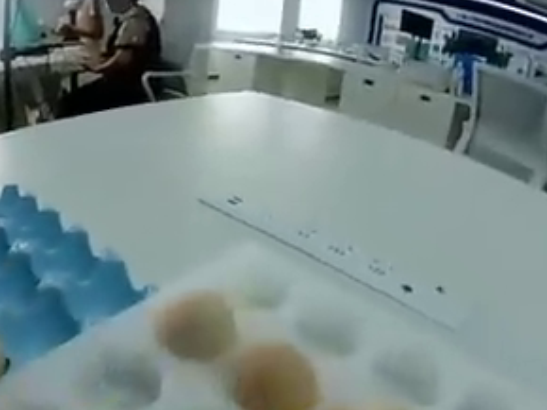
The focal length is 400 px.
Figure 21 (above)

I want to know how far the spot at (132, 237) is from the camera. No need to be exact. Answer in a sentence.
Relative to the camera, the spot at (132, 237) sits at a depth of 33 centimetres.

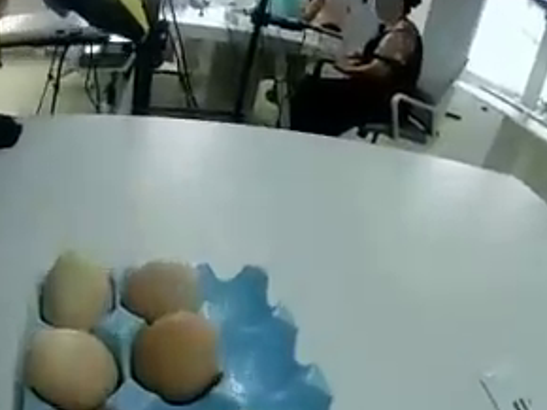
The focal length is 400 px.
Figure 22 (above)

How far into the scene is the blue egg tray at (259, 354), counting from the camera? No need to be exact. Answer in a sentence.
The distance between the lens and the blue egg tray at (259, 354) is 20 centimetres.

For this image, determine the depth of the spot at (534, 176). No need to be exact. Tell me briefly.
The depth of the spot at (534, 176) is 293 centimetres.

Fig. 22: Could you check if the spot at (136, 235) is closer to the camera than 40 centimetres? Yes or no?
yes

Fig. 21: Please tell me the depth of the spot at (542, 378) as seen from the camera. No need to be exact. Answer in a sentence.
From the lens, the spot at (542, 378) is about 23 centimetres away.

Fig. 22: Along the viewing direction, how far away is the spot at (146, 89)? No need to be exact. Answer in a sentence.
In camera coordinates, the spot at (146, 89) has a depth of 70 centimetres.

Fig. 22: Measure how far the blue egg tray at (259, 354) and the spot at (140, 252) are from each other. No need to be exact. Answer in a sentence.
The distance from the blue egg tray at (259, 354) to the spot at (140, 252) is 13 centimetres.

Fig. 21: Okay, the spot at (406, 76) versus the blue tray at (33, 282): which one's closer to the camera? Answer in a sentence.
Looking at the spot at (406, 76) and the blue tray at (33, 282), the camera sits closer to the blue tray at (33, 282).

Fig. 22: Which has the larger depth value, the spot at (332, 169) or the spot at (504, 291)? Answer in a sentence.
Of the spot at (332, 169) and the spot at (504, 291), the more remote from the camera is the spot at (332, 169).

